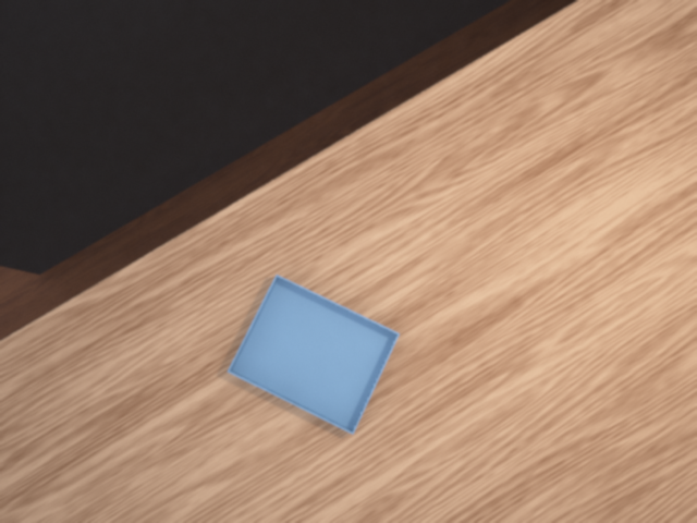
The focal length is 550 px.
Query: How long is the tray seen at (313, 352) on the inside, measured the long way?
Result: 5.3 in.
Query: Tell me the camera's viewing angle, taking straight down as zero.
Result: 9 degrees.
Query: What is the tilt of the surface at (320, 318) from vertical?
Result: 90 degrees.
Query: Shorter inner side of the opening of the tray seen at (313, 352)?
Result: 4.1 in.
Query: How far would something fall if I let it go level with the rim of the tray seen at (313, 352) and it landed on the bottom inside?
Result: 0.5 in.
